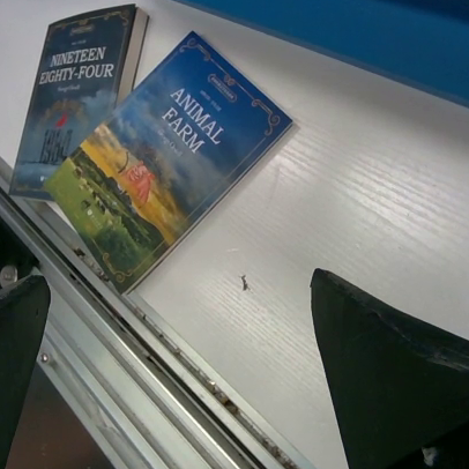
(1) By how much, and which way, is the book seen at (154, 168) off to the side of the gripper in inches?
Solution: Something like 1.1 inches left.
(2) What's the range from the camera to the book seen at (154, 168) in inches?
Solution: The book seen at (154, 168) sits about 16.1 inches away.
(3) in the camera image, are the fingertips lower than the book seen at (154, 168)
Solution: Yes.
